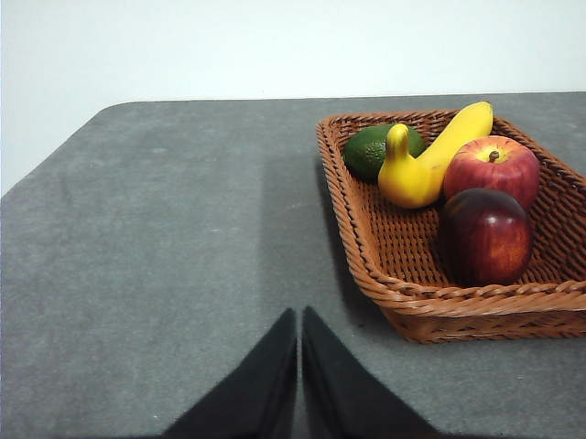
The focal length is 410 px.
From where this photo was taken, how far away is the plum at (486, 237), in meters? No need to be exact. 0.26 m.
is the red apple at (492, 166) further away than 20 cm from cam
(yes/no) Yes.
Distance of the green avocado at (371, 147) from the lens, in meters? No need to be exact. 0.40 m.
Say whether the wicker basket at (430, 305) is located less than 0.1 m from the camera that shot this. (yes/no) No.
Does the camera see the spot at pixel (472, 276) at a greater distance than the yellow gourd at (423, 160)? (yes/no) No.
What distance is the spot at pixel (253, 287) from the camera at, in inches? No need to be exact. 12 in.
